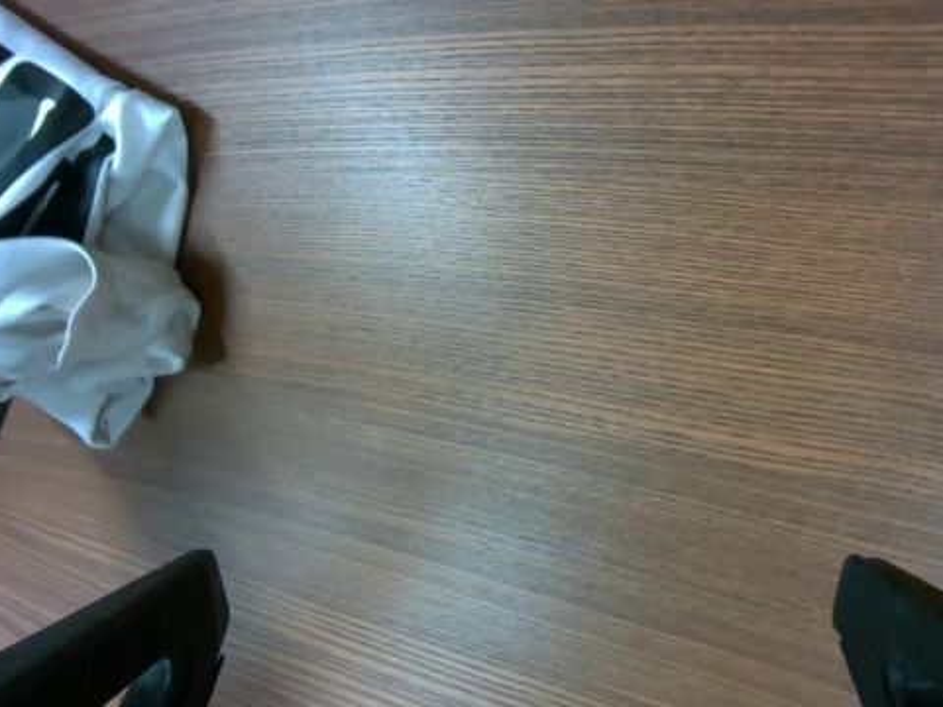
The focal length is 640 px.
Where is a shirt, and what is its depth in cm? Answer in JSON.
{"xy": [59, 317], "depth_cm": 29.3}
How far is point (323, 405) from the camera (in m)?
0.307
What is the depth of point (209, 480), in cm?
34.8
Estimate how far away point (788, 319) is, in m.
0.223
